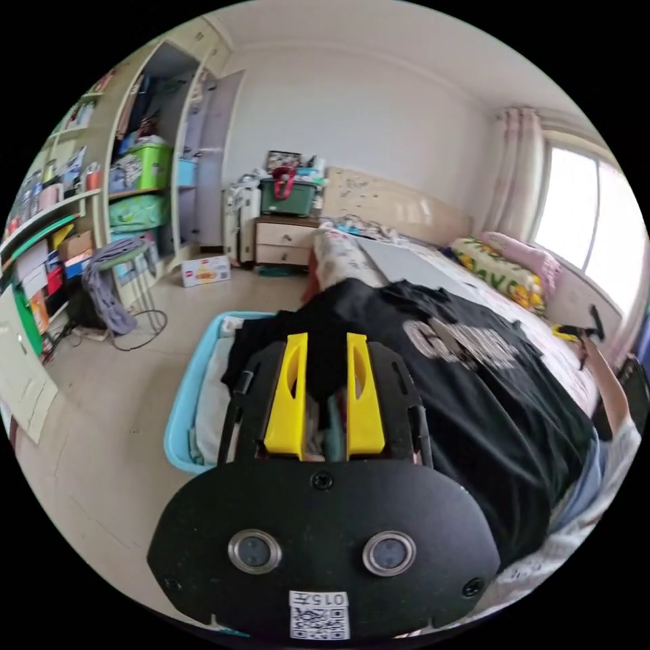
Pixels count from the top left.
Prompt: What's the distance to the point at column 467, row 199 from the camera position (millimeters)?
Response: 2108 mm

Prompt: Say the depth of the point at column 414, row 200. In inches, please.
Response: 85.2 in

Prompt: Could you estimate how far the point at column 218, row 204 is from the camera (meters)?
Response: 1.893 m

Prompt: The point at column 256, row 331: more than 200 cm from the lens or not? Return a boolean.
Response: false

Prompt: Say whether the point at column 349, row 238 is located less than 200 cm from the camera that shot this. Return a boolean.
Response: true

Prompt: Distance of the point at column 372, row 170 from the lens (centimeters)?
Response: 192.3 cm

